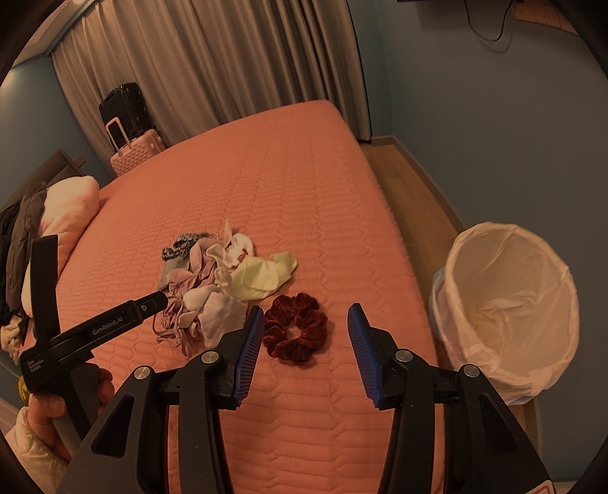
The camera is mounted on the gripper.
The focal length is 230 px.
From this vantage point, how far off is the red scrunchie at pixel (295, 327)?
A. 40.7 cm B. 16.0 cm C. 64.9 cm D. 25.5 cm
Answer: D
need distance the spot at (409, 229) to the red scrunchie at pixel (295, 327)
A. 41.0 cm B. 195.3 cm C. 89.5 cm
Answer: C
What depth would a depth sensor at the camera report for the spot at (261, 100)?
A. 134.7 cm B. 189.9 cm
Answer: A
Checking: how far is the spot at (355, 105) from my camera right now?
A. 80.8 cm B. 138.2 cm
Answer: B
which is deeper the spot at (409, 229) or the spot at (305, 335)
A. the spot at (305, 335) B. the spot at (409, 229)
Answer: B
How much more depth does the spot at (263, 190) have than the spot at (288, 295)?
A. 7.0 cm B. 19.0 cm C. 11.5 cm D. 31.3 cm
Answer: B
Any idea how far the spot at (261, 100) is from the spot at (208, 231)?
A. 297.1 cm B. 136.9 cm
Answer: B
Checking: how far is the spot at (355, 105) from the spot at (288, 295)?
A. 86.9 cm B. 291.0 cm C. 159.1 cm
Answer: C
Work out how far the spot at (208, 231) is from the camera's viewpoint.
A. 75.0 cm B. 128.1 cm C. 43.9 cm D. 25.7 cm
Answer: C
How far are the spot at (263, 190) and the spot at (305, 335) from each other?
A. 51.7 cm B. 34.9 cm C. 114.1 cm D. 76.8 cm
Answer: B
